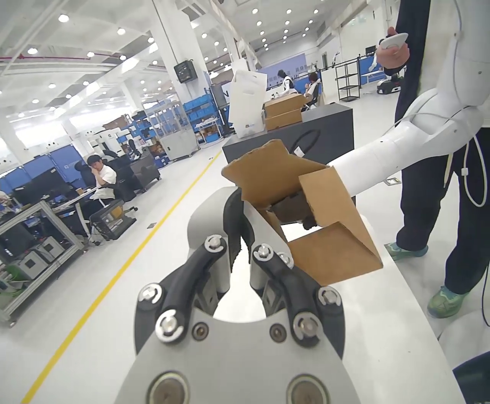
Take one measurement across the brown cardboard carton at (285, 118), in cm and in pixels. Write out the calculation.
Physical span ~ 20.8 cm
Edge pixels: (265, 125), (301, 114)
Apparent span = sqrt((301 - 265)**2 + (125 - 114)**2) = 38 px
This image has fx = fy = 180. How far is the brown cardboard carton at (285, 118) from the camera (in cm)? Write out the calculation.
Depth = focal length * physical span / apparent span = 180 * 20.8 / 38 = 98.5 cm
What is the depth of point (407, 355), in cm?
28.0
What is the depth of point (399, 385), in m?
0.252
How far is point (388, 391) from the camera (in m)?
0.252
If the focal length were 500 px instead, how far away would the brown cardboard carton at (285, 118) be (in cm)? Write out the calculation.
Depth = focal length * physical span / apparent span = 500 * 20.8 / 38 = 273.7 cm
